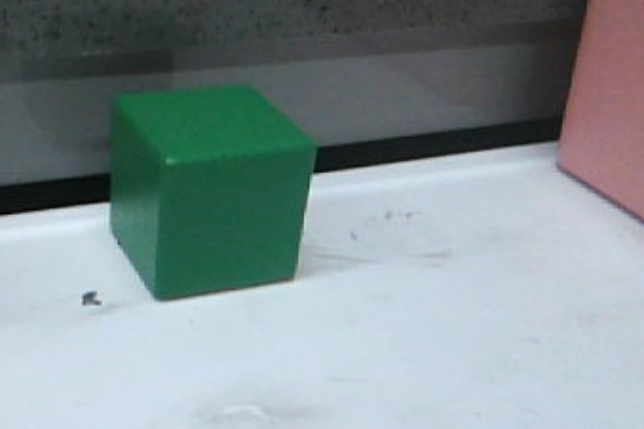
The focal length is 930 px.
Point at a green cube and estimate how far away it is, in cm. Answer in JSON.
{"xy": [209, 164], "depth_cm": 26.5}
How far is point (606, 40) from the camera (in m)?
0.342
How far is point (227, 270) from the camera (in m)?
0.289
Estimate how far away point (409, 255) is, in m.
0.323
